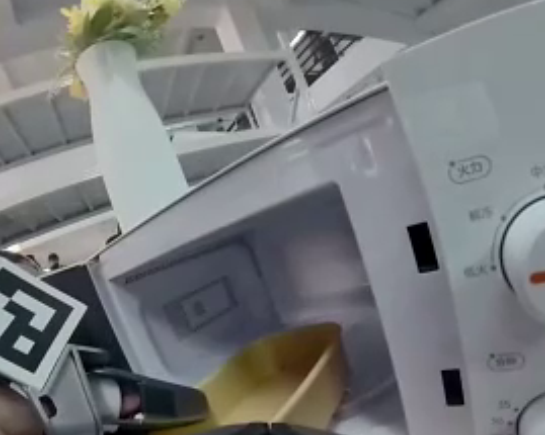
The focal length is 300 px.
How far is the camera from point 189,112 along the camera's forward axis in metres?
1.920

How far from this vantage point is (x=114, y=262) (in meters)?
0.296

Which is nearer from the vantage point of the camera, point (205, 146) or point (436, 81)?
point (436, 81)

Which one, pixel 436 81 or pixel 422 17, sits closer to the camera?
pixel 436 81

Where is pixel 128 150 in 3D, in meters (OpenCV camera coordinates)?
(-0.157, -0.077, 0.324)

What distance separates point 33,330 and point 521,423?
237 mm

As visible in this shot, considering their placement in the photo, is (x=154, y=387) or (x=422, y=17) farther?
(x=422, y=17)

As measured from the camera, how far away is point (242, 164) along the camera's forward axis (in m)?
0.184

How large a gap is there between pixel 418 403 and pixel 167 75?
1.612 m

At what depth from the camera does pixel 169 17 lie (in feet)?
1.257

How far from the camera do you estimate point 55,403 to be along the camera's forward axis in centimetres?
11.2

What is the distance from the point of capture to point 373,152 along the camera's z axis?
0.141 m

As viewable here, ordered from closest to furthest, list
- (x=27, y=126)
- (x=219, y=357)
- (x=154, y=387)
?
(x=154, y=387)
(x=219, y=357)
(x=27, y=126)

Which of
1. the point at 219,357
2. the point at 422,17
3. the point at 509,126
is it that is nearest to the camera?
the point at 509,126

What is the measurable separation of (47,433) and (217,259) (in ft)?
1.216

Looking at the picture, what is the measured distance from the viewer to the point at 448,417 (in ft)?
0.436

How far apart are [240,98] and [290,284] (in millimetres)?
1757

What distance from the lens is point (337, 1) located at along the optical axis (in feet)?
8.802

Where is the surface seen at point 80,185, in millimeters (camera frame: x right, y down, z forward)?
(-780, -156, 1148)

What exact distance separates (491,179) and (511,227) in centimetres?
1.7

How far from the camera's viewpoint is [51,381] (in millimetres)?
118

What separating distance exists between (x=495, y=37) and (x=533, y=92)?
0.83 inches

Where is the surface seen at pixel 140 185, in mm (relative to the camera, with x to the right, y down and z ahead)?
(-141, -38, 320)
